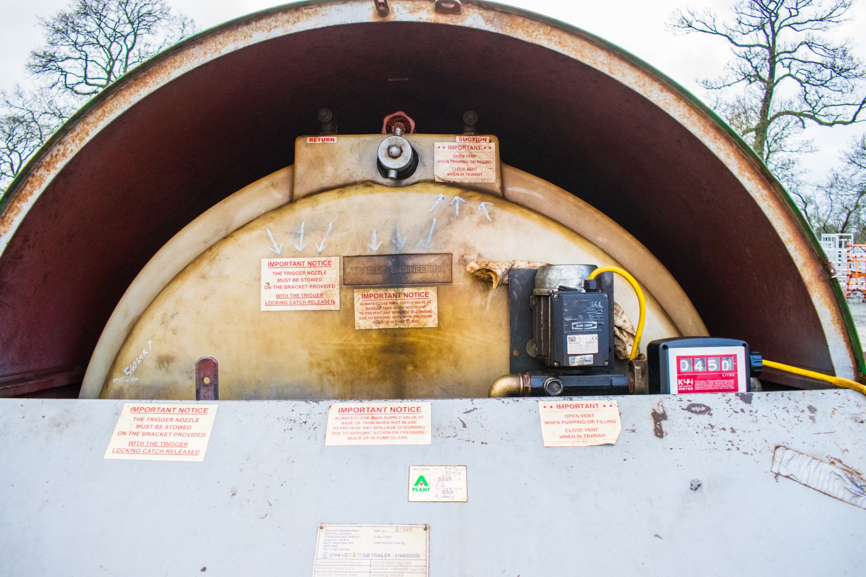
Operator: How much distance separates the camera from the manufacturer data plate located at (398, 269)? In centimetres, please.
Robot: Approx. 112.3 cm
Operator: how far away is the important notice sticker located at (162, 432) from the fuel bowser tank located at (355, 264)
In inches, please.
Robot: Approx. 17.2 in
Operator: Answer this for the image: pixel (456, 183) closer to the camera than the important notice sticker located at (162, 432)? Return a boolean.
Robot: False
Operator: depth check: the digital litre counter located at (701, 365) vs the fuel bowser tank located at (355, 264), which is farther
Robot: The fuel bowser tank
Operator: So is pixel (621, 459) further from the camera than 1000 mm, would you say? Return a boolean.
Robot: False
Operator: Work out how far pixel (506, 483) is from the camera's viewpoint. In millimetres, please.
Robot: Approx. 806 mm
